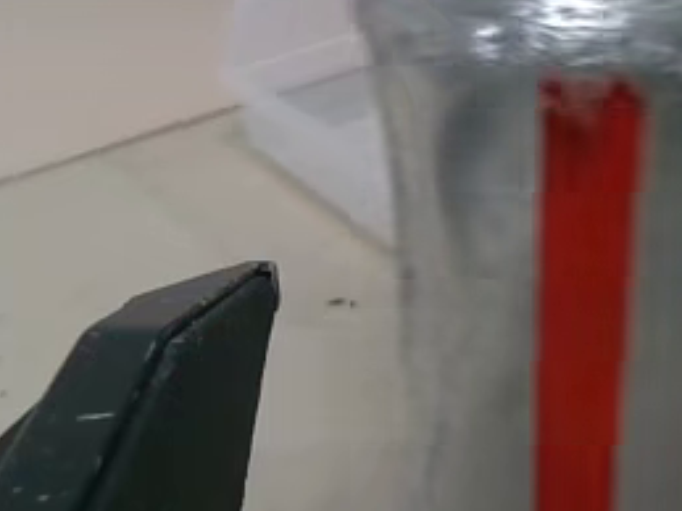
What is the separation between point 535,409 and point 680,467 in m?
0.02

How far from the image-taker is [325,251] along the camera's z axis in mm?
243

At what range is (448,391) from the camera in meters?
0.12

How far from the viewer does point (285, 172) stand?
0.27m

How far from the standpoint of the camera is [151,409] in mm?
74

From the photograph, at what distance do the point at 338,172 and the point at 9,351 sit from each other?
0.264ft

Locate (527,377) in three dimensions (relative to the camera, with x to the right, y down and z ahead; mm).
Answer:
(21, 14, 114)

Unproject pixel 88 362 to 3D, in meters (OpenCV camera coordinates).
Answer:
(-0.018, 0.008, 0.078)

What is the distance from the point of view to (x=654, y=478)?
0.400 ft

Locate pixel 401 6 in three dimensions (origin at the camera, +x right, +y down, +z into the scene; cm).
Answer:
(0.6, -2.4, 10.1)

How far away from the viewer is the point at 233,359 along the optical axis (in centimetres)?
9.6

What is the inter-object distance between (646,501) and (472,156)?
0.170ft

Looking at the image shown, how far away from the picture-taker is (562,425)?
0.379 feet

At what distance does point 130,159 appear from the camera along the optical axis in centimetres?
29.1

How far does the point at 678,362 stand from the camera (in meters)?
0.11
